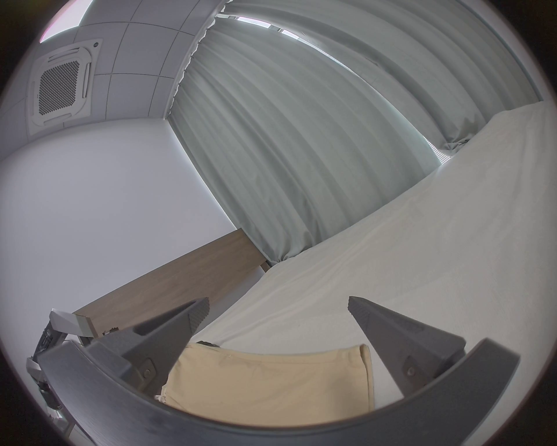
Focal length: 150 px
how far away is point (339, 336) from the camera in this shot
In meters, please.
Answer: Its depth is about 0.210 meters.
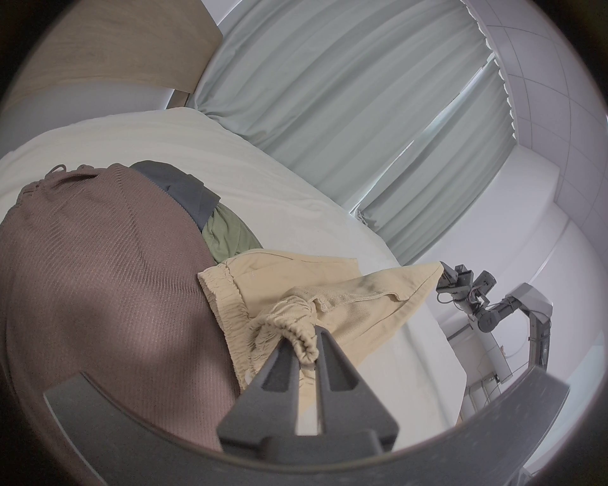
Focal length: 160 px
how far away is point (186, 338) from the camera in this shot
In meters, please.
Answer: Its depth is about 0.100 meters.
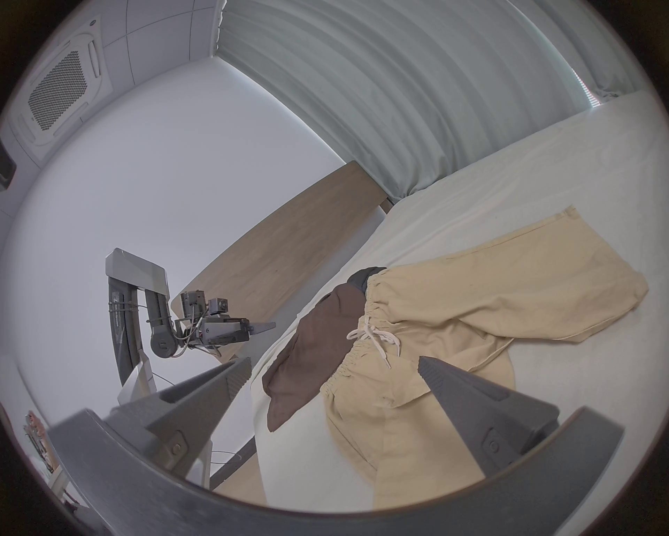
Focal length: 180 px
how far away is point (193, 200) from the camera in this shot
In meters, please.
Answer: Its depth is about 0.833 meters.
